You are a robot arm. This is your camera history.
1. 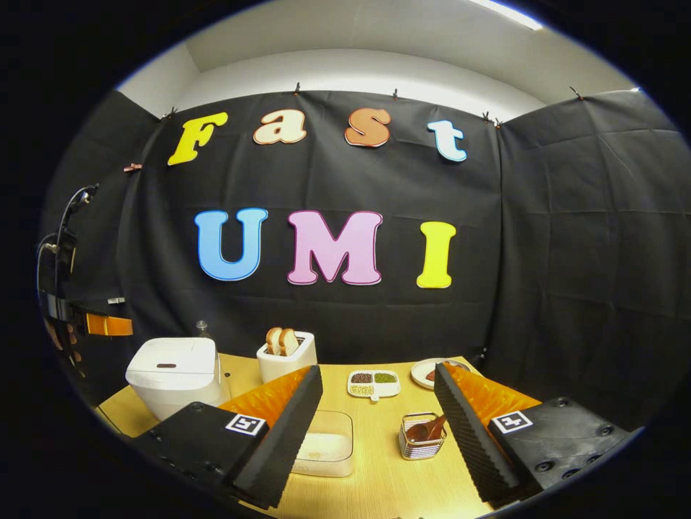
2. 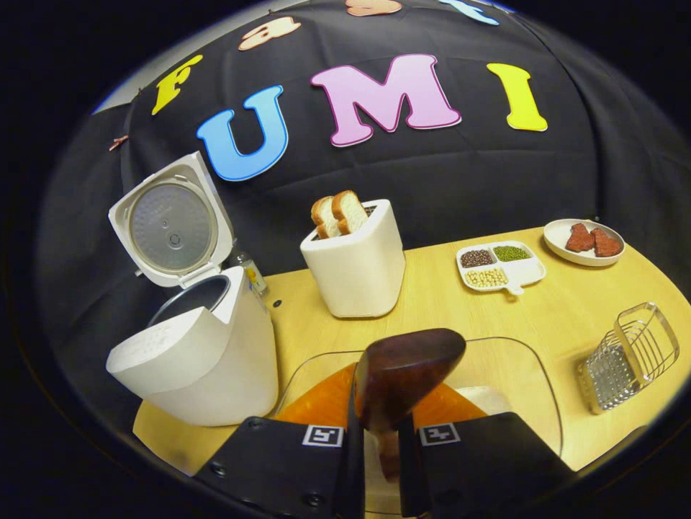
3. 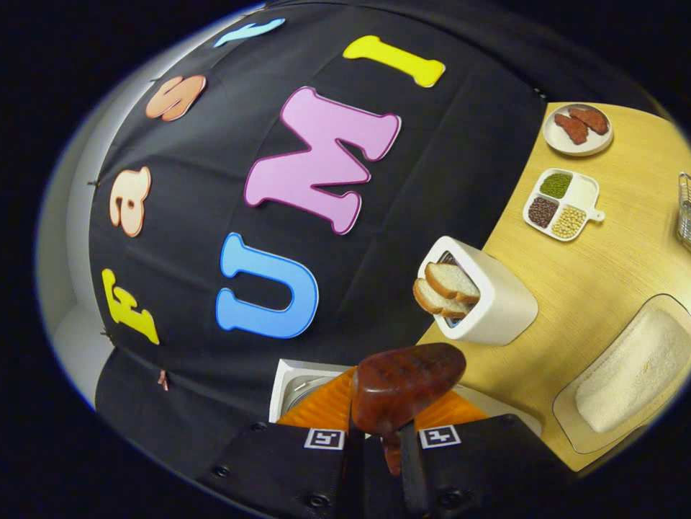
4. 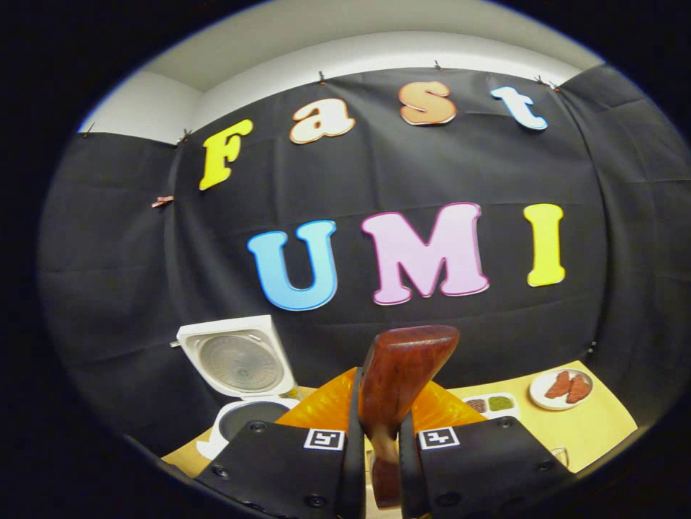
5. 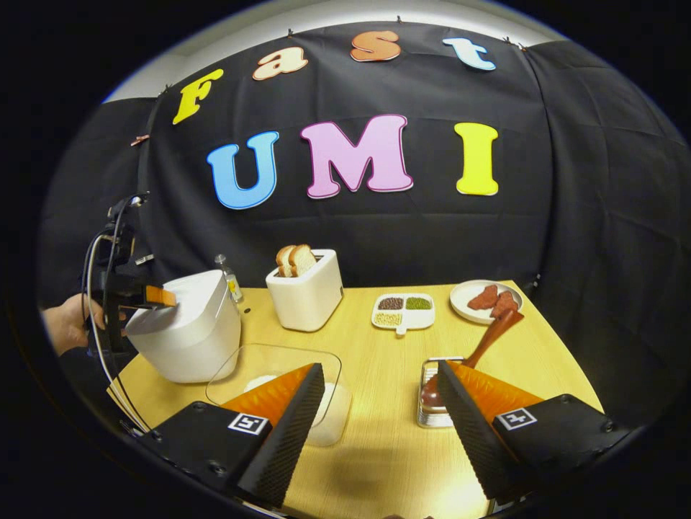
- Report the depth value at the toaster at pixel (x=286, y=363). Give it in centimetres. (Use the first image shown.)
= 52.8
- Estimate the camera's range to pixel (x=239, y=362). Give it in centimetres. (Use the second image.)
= 21.4
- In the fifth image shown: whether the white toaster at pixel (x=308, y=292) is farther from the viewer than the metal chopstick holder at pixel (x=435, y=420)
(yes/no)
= yes
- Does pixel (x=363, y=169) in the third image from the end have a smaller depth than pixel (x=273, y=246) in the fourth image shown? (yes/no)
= yes
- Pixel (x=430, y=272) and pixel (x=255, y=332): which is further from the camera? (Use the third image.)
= pixel (x=255, y=332)
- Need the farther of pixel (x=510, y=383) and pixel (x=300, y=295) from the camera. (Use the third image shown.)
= pixel (x=300, y=295)
